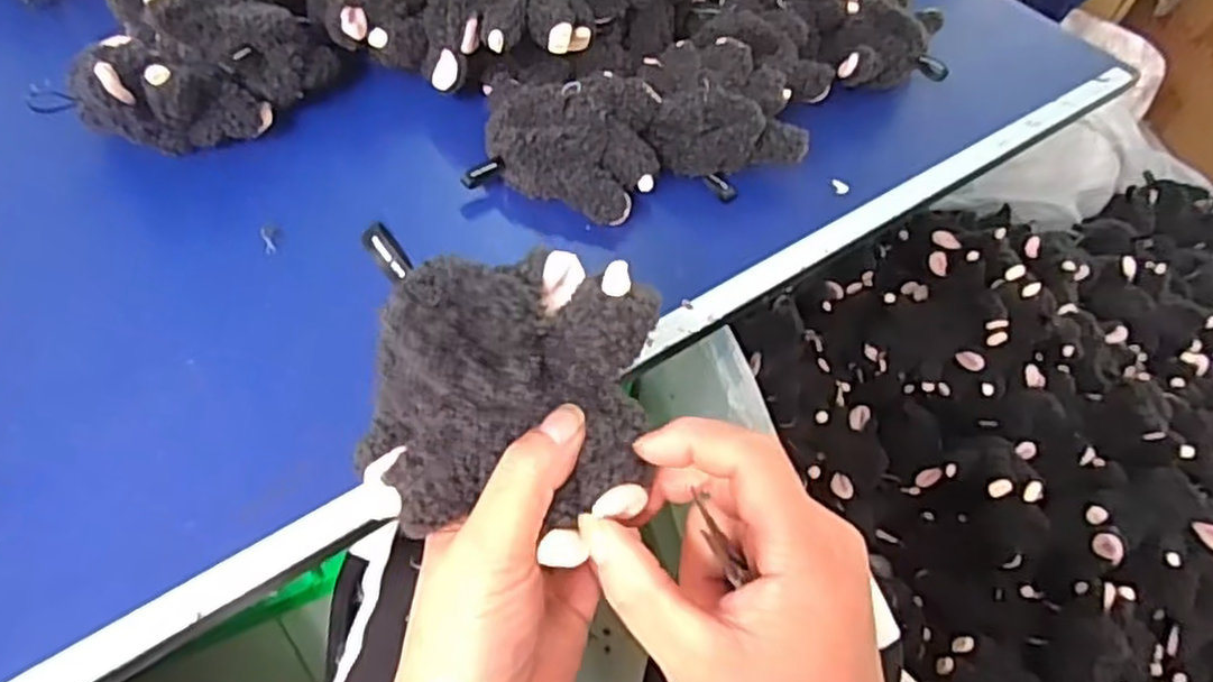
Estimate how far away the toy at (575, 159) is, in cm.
56.0
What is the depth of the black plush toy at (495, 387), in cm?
29.7
